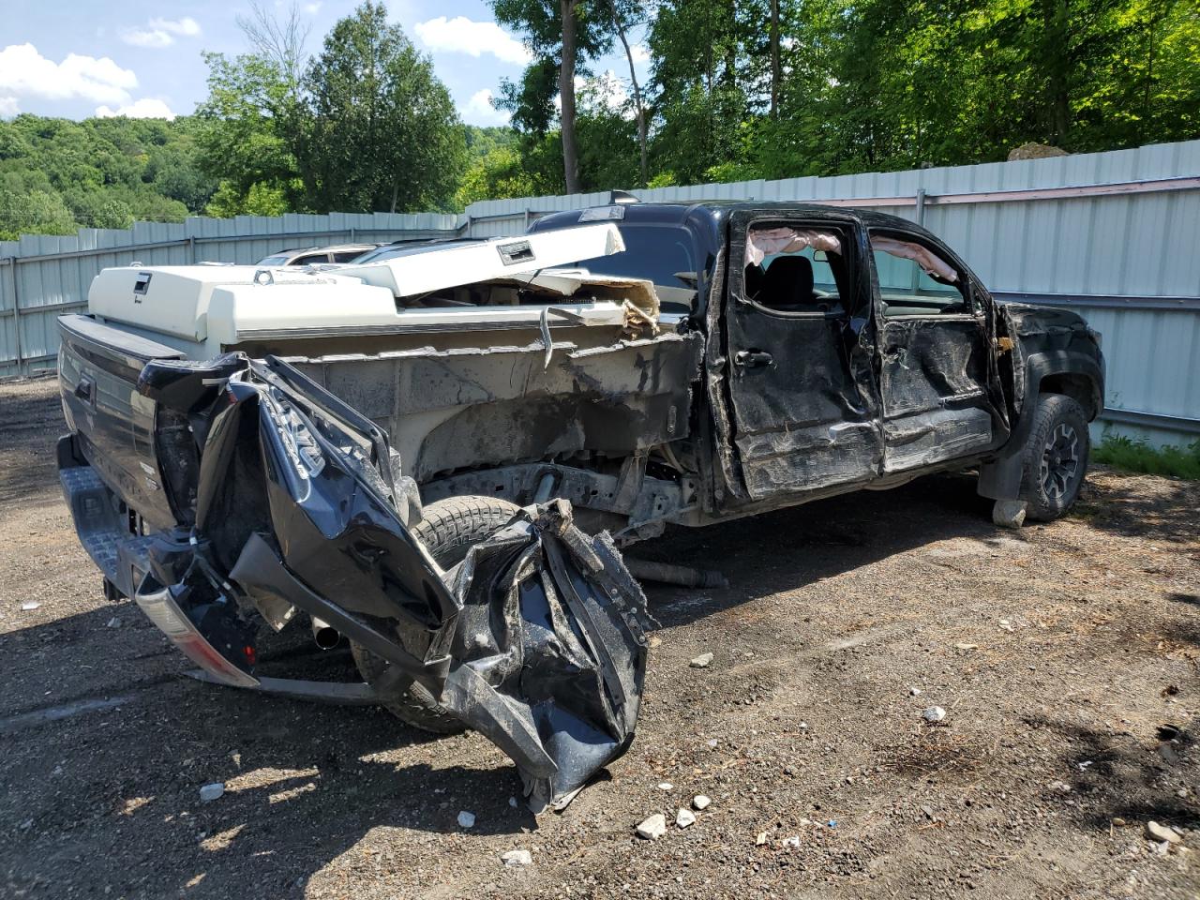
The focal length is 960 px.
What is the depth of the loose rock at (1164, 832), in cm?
302.0
